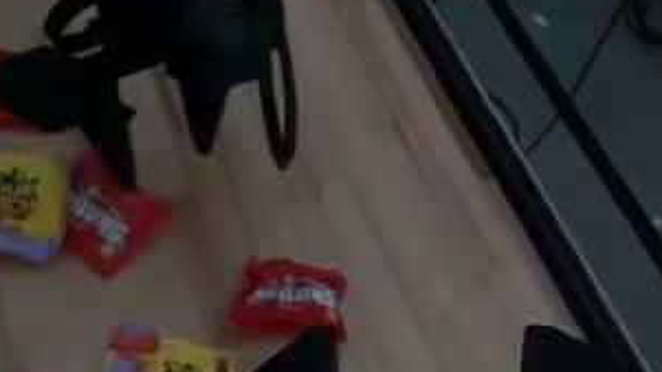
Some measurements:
In the real scene, the point at (355, 357) and the point at (612, 219) are separated by 59.1 in, point to point.
Looking through the camera, the point at (302, 148) is about 22.5 in away.
The point at (403, 161) sits 23.3 in from the camera.
